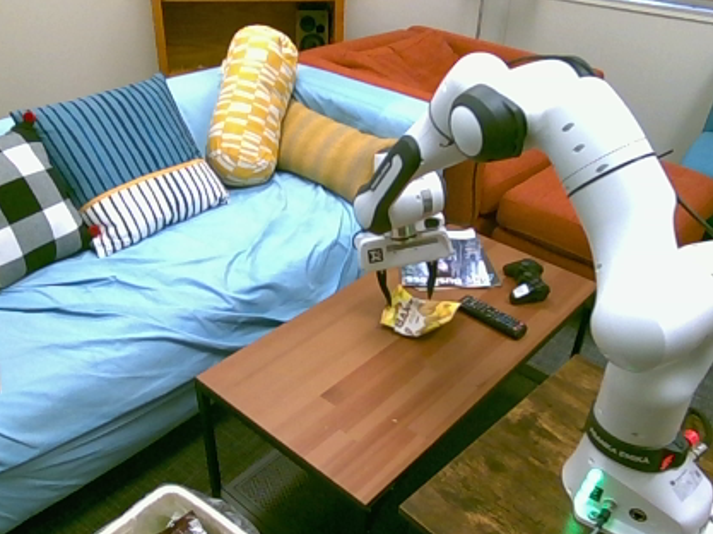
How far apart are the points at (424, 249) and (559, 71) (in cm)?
57.8
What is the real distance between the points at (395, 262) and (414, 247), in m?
0.051
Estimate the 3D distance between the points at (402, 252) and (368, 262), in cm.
7.5
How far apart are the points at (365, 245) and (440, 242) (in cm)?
15.8
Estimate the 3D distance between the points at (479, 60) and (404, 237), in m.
0.468
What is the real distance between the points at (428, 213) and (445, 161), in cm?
19.1
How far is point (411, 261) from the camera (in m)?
1.433
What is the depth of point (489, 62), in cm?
96.2
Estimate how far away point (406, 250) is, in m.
1.422
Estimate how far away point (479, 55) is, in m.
0.974
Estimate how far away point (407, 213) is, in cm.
124.6
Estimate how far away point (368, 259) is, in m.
1.426
